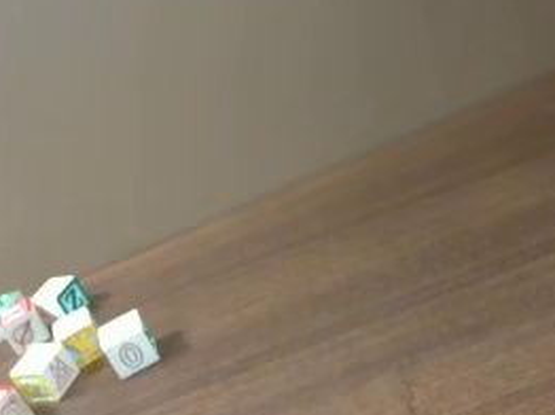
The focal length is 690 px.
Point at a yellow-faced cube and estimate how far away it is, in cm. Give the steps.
Position in the image: (75, 329)
Edge pixels: (66, 314), (90, 361)
Size in pixels = sqrt((90 - 66)**2 + (361 - 314)**2) = 53 px
Real size ~ 4.0 cm
Distance from the camera = focal length * real size / size in pixels = 690 * 4.0 / 53 = 52.1 cm
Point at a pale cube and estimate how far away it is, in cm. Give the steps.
Position in the image: (45, 371)
Edge pixels: (25, 397), (65, 348)
Size in pixels = sqrt((65 - 25)**2 + (397 - 348)**2) = 63 px
Real size ~ 4.4 cm
Distance from the camera = focal length * real size / size in pixels = 690 * 4.4 / 63 = 48.2 cm
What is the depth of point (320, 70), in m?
0.601
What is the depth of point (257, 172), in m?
0.632
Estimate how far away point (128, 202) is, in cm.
63.1
